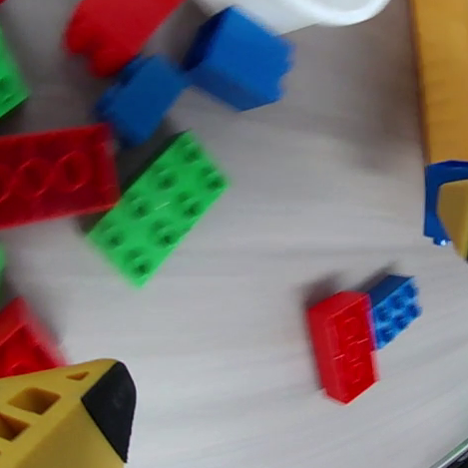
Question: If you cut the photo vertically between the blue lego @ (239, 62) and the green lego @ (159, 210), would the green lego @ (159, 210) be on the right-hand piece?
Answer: no

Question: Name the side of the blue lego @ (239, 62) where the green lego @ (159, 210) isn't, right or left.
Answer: right

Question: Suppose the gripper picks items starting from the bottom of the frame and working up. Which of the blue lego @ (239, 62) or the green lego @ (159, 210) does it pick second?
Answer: the blue lego

